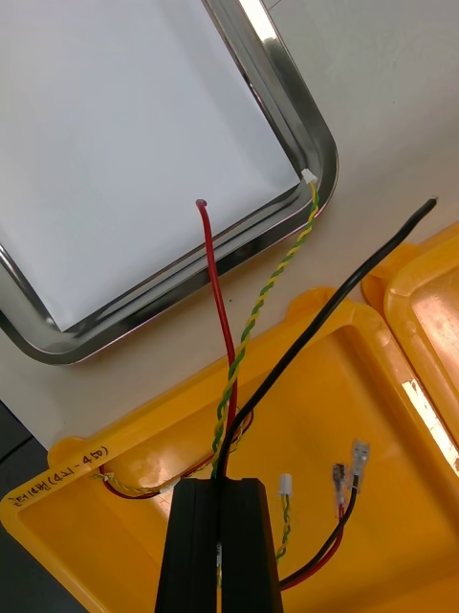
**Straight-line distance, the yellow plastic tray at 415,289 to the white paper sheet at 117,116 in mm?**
218 millimetres

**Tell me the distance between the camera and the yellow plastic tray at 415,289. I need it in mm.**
212 millimetres

